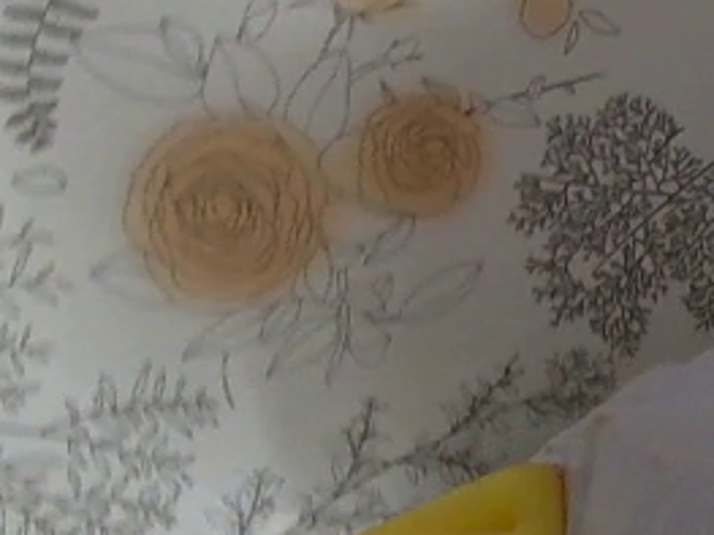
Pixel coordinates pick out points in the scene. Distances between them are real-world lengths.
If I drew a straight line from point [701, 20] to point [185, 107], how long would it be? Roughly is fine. Straight-line distance, point [701, 20] to point [185, 107]: 12 centimetres.
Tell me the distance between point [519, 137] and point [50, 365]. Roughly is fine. As the crow flies, point [519, 137] to point [50, 365] is 11 centimetres.
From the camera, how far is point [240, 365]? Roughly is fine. The camera sees point [240, 365] at a depth of 23 centimetres.
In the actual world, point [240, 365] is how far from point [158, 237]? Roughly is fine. Straight-line distance, point [240, 365] to point [158, 237]: 3 centimetres.
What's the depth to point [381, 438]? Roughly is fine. The z-distance from the camera to point [381, 438] is 24 centimetres.
